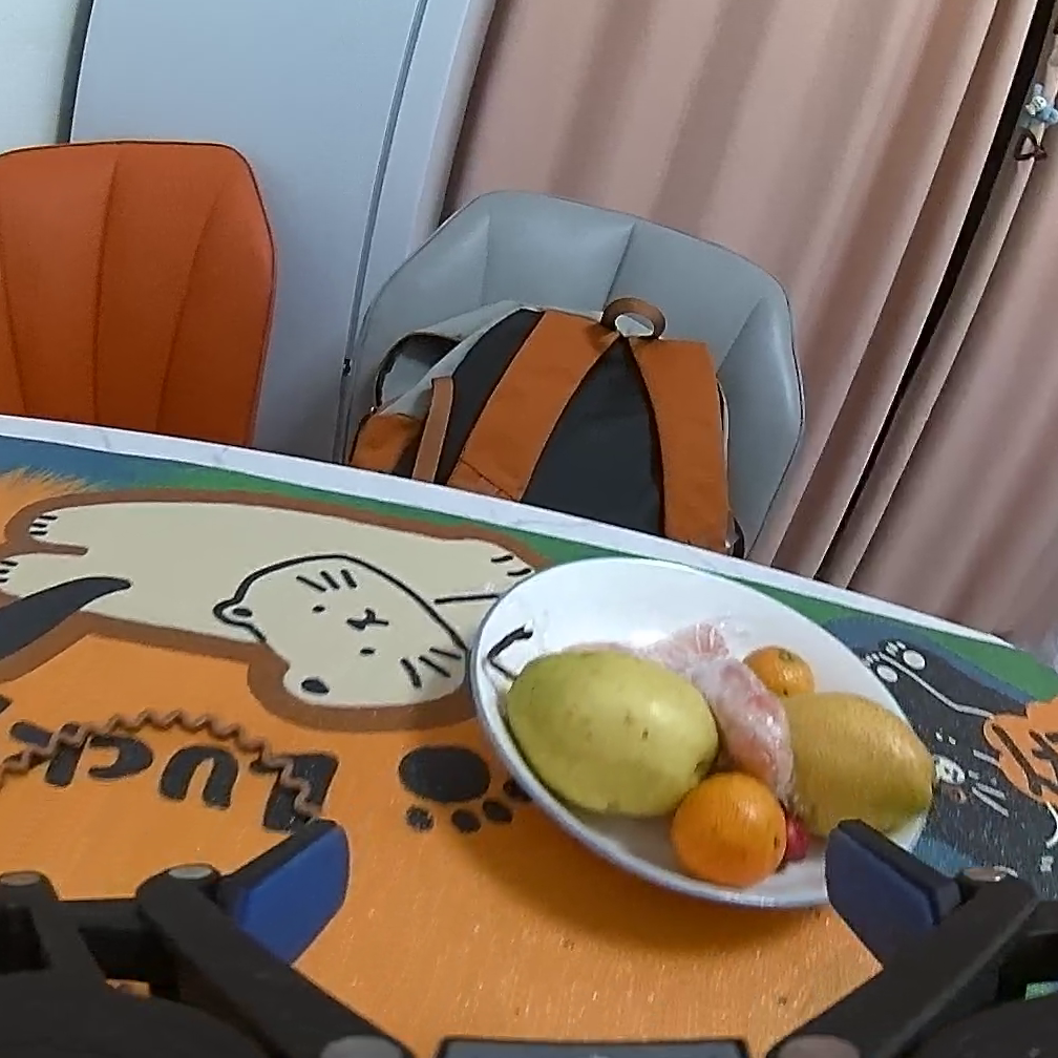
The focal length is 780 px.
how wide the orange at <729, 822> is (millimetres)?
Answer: 40 mm
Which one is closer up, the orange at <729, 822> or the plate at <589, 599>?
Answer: the orange
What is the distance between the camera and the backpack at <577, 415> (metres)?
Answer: 0.705 m
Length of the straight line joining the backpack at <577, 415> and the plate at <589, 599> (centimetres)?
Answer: 38.0 cm
